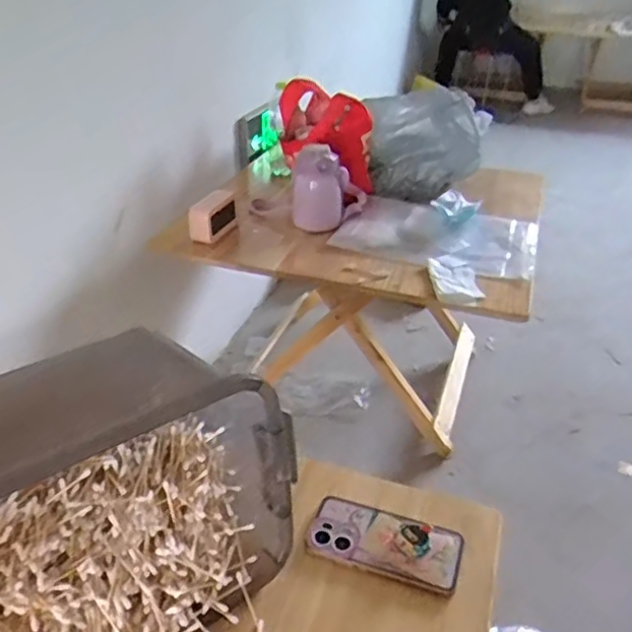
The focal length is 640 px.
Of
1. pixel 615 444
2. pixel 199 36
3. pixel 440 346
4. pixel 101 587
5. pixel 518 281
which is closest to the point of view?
pixel 101 587

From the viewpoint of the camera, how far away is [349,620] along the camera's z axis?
24.64 inches

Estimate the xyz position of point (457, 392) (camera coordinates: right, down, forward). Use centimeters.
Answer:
(36.8, 19.9, 166.8)

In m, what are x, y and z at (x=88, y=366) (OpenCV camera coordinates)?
(-0.205, 0.046, 0.581)

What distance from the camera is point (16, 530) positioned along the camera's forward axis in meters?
0.566

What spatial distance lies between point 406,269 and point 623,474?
87.4 centimetres

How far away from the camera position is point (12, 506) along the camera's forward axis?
57.6 cm

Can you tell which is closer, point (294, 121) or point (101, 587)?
point (101, 587)

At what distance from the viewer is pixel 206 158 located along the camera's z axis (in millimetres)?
1583

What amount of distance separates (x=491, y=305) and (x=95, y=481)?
80.0 cm

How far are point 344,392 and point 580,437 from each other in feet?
2.119

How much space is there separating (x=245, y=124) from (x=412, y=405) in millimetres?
904

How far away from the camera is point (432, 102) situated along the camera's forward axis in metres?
1.534

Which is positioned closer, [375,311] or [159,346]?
[159,346]

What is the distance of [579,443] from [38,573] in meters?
1.516

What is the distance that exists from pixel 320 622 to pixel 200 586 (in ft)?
0.399

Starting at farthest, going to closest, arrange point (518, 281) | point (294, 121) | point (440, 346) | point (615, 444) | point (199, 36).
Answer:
point (199, 36) > point (440, 346) > point (615, 444) > point (294, 121) > point (518, 281)

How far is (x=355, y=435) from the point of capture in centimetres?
177.1

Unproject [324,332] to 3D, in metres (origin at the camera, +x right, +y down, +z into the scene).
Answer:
(0.024, 0.046, 1.778)

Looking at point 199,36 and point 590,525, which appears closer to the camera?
point 590,525

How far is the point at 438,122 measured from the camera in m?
1.568

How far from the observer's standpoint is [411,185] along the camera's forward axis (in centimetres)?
168.4

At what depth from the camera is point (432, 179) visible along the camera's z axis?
1.634m
